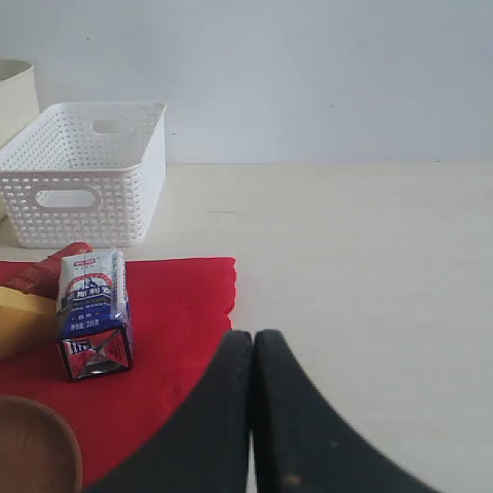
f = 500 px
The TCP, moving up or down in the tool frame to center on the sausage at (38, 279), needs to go 0.117 metres down.
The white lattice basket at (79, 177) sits 0.392 metres from the gripper's fingertips.
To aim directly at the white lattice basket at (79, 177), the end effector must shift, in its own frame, down.
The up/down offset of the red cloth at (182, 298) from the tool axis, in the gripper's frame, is 0.134 metres down.
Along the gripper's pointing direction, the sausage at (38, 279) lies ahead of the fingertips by 0.286 metres.
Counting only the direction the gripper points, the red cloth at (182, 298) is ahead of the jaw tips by 0.282 metres.
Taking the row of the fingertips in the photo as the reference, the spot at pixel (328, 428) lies below it.
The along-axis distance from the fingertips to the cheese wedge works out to 0.230 metres.
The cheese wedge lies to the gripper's left.
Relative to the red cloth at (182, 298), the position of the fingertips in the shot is lower.
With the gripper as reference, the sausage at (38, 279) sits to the left.
